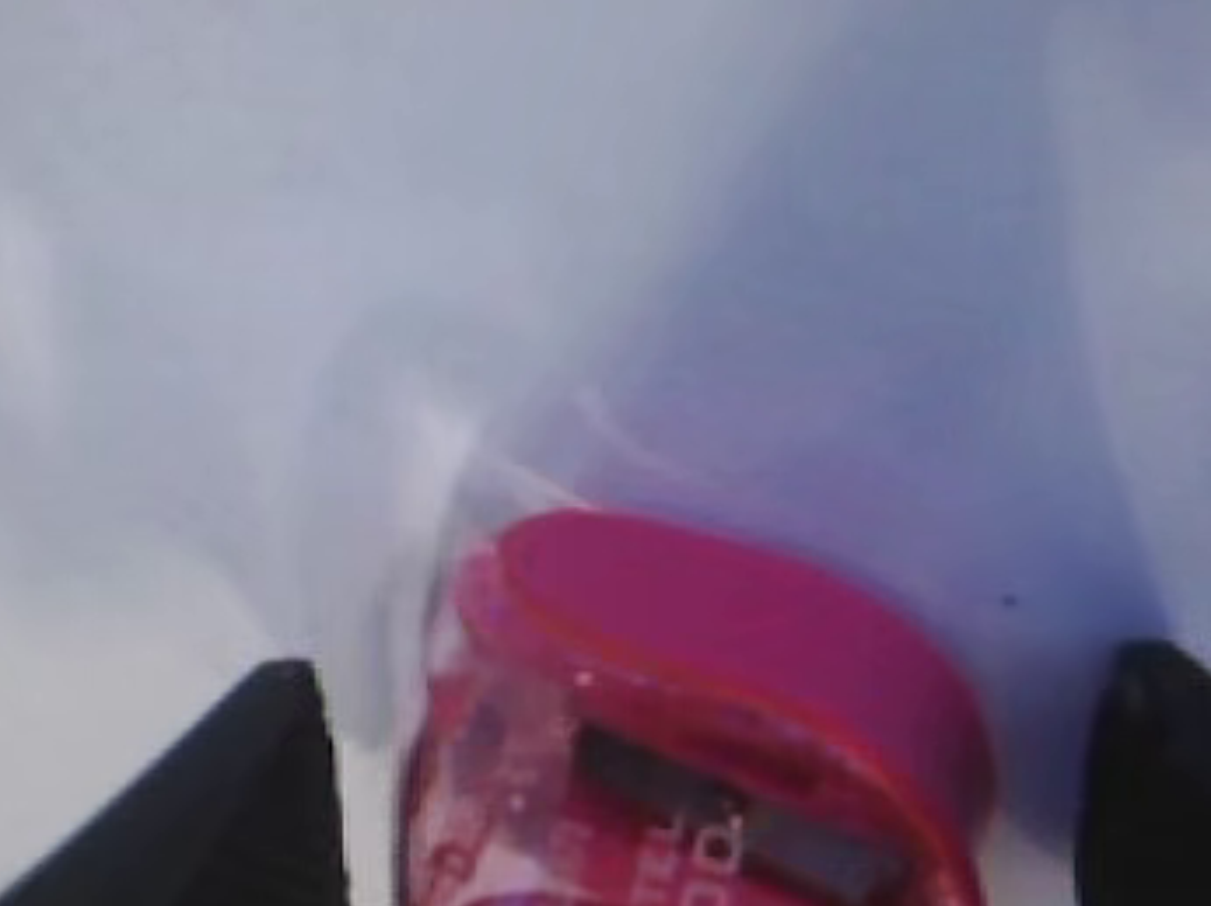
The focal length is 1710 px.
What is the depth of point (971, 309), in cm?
11.0
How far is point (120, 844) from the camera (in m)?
0.091
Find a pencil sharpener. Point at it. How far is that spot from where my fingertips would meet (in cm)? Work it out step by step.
Where the fingertips would meet: at (704, 703), depth ≈ 12.1 cm
Pencil sharpener: at (701, 774), depth ≈ 11.0 cm
Forward = object depth − fingertip depth = 11.0 − 12.1 = -1.1 cm
Right of the fingertips ≈ 0.0 cm
Down from the fingertips ≈ 0.2 cm
Distance = √(forward² + right² + down²) = √((-1.1)² + 0.0² + 0.2²) = 1.1 cm
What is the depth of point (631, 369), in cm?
11.6
